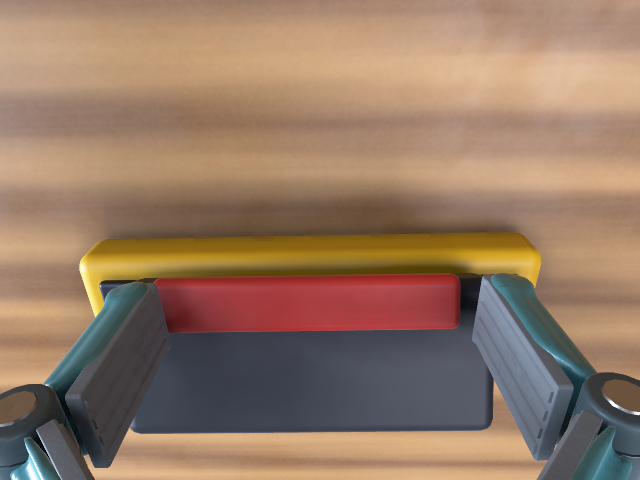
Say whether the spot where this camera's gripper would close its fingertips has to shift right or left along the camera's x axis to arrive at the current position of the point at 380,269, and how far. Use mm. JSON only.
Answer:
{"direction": "right", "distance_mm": 23}

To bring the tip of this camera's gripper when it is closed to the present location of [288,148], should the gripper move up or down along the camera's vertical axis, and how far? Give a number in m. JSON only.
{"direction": "up", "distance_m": 0.056}

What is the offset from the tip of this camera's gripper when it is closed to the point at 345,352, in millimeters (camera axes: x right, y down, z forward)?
(9, 17, 13)

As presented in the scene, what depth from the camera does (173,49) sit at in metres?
0.15

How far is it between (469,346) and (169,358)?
10.2 centimetres

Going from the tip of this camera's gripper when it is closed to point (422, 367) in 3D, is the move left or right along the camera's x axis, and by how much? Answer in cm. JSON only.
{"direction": "right", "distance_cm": 3.5}

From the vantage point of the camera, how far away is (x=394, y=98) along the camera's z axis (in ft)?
0.51

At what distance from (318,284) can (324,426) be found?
5.2 cm

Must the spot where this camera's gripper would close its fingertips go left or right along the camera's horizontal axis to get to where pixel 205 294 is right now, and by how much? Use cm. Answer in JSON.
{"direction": "left", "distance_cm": 3.6}

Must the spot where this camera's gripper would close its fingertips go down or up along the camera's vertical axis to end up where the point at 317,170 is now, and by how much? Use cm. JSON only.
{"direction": "up", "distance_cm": 4.9}

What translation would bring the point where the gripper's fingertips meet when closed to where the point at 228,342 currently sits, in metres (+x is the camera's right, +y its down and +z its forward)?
(-0.031, 0.013, 0.013)

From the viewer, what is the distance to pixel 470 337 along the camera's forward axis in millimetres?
146

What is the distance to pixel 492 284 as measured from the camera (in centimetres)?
12.3

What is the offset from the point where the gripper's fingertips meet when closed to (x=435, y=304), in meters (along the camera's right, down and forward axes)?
(0.037, -0.001, 0.002)

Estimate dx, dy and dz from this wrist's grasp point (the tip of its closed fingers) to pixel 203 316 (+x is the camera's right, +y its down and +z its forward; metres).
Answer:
(-0.037, 0.003, 0.004)

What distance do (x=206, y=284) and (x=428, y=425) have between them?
0.295 ft

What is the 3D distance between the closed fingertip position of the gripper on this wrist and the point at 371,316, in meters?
0.02

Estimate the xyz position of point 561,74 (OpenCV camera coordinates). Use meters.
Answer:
(0.085, -0.058, 0.152)

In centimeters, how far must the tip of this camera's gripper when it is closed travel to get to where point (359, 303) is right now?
1.3

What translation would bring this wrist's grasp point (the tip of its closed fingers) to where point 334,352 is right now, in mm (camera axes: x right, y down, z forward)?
(5, 17, 13)
